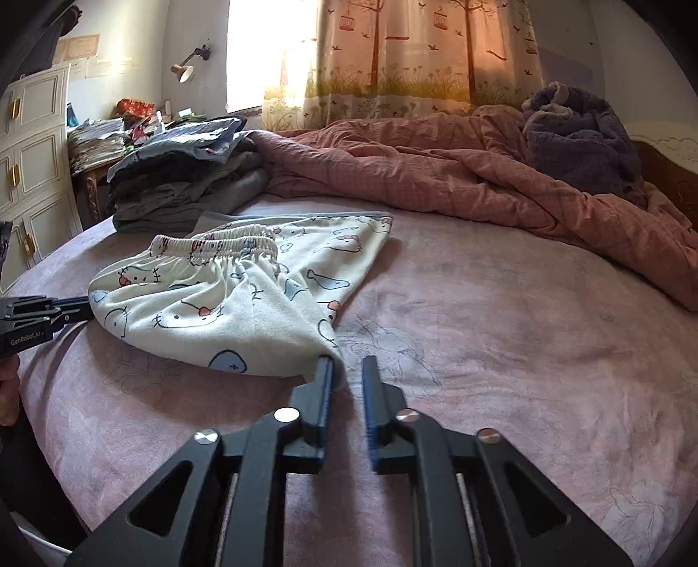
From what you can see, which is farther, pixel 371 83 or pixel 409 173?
pixel 371 83

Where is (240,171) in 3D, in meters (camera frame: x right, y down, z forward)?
(-0.228, -0.260, 0.489)

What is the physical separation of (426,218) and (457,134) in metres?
0.49

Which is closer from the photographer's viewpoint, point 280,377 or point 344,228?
point 280,377

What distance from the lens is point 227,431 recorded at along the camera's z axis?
0.11 metres

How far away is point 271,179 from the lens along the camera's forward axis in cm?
55.7

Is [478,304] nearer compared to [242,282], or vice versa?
[242,282]

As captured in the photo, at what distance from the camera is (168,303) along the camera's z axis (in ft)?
0.49

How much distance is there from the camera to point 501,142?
600mm

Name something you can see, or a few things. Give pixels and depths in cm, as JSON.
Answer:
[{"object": "rumpled quilt", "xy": [436, 175], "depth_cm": 43.0}, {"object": "pink bed", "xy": [502, 305], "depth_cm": 19.1}]

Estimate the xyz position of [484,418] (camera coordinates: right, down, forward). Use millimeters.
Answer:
(66, 61, 108)

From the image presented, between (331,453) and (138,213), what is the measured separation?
0.51m

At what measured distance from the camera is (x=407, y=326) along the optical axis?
175 millimetres

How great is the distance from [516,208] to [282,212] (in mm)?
395

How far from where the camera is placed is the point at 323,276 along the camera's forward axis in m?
0.21

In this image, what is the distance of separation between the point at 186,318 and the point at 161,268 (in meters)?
0.07

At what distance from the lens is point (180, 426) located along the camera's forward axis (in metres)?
0.11

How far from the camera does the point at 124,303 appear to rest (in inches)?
5.50
